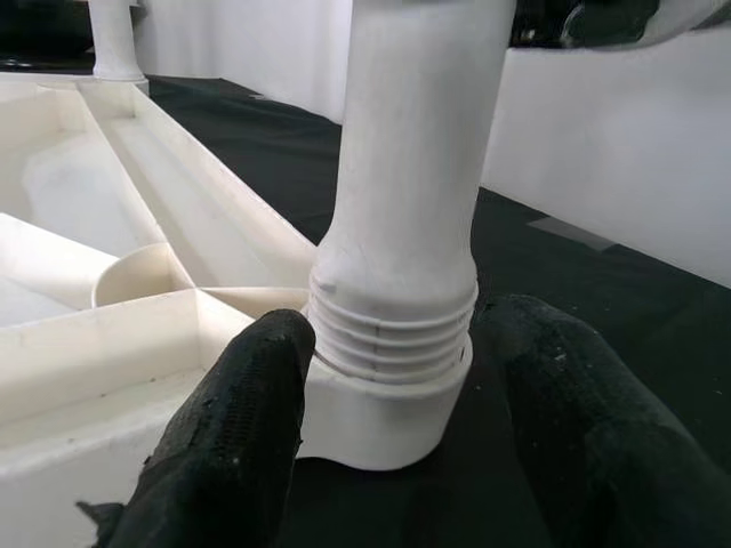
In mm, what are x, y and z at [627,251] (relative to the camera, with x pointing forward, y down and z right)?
(402, -20, 226)

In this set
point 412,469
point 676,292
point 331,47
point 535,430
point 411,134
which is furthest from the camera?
point 331,47

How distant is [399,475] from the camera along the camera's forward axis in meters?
0.178

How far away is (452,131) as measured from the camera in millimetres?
128

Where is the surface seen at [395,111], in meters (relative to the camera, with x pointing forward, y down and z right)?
(0.126, -0.044, 0.007)

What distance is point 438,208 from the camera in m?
0.136

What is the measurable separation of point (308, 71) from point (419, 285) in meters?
0.709

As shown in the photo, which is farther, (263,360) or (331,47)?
(331,47)

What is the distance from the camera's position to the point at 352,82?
0.132m

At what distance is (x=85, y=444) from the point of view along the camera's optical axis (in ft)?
0.391

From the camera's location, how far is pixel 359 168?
0.137 m

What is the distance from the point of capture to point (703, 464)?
0.055 metres

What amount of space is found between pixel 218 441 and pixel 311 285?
99 millimetres

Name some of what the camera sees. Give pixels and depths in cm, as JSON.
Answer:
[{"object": "threaded corner socket", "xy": [388, 343], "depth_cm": 14.6}]

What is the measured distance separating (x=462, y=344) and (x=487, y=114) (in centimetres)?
7.6

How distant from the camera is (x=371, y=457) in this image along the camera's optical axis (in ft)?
0.557

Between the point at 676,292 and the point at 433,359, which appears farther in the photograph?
the point at 676,292

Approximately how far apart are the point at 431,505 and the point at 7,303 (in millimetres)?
189
